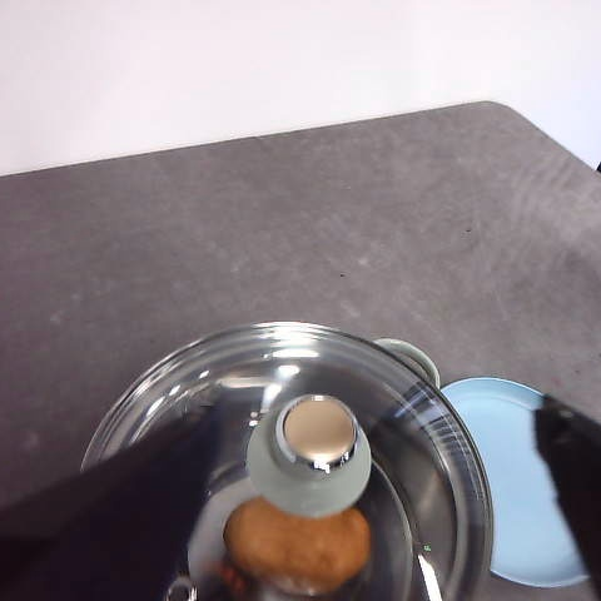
**Question:** Tell me how to nudge the arm so it's aiming right at the plate at x=536, y=554. (Unit: inches)
**Answer:** Right 1.1 in; down 0.3 in.

**Question:** How much lateral travel brings the tool tip in line with the orange-brown potato at x=304, y=556, in inches?
**Answer:** Left 1.7 in.

**Question:** What's the distance from my viewpoint to the orange-brown potato at x=304, y=556, in inches?
**Answer:** ~12.9 in.

